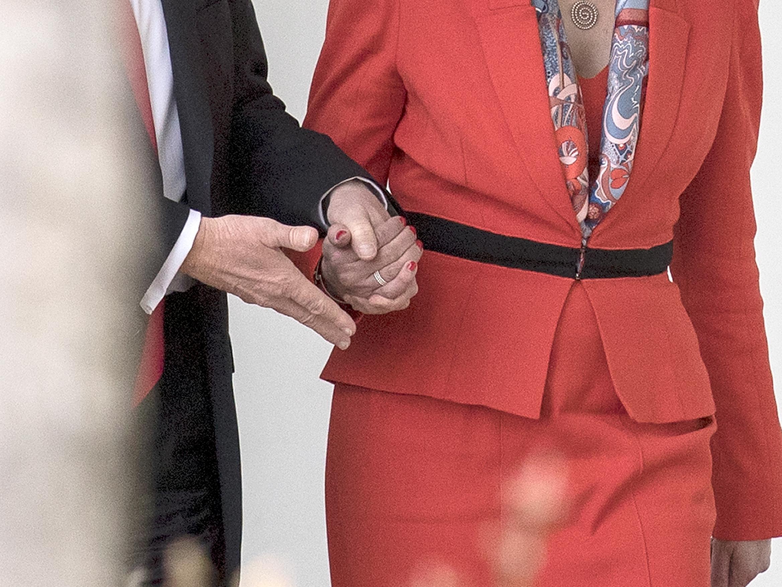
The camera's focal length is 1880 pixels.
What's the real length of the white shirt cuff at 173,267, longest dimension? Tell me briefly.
About 0.4 feet, I think.
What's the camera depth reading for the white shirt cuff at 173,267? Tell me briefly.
Maybe 6.0 feet.
